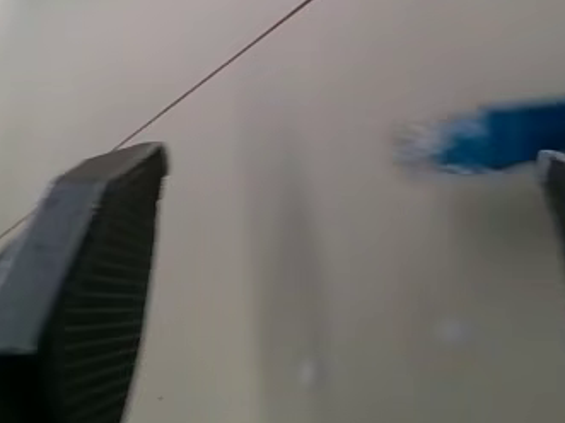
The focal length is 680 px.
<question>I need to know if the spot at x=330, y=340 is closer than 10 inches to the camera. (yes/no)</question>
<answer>yes</answer>
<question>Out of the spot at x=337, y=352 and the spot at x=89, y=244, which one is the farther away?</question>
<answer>the spot at x=337, y=352</answer>
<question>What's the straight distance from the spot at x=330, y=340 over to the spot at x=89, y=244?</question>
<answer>about 3.7 inches</answer>
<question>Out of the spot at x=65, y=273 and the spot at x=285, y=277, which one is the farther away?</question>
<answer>the spot at x=285, y=277</answer>
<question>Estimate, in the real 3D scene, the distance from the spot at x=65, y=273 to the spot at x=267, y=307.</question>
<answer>about 4.2 inches</answer>
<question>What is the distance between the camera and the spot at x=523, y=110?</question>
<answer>about 4.4 inches</answer>
